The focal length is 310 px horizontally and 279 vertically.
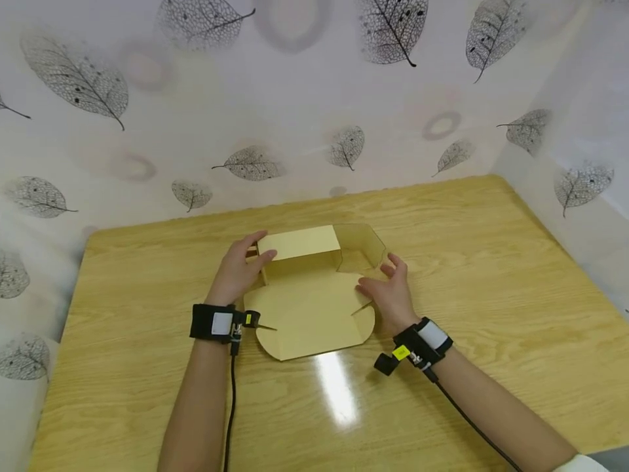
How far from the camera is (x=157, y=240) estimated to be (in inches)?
26.03

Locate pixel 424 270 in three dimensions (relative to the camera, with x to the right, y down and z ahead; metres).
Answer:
(0.220, 0.076, 0.632)

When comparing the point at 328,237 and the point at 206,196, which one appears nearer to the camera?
the point at 328,237

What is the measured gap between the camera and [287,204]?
73.4 cm

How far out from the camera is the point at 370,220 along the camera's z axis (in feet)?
2.29

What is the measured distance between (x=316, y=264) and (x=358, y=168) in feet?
0.80

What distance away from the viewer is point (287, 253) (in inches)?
21.17

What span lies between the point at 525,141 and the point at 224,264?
68.2cm

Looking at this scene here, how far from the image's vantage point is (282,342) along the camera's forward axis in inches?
20.88

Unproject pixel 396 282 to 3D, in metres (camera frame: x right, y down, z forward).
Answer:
(0.133, 0.084, 0.510)

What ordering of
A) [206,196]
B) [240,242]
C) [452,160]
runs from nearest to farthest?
[240,242]
[206,196]
[452,160]

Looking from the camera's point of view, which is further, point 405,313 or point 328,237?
point 328,237

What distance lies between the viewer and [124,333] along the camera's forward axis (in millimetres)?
530

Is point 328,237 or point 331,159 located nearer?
point 328,237

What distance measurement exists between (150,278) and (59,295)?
162 millimetres

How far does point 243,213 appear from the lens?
717mm

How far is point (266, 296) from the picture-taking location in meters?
0.59

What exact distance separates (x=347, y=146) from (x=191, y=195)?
335 millimetres

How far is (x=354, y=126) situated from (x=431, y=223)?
0.960 ft

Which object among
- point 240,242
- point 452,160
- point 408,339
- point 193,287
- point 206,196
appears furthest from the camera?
point 452,160

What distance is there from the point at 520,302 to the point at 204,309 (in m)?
0.56

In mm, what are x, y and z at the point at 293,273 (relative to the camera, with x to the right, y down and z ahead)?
(-42, 83, 615)

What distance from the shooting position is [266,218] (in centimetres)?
70.9
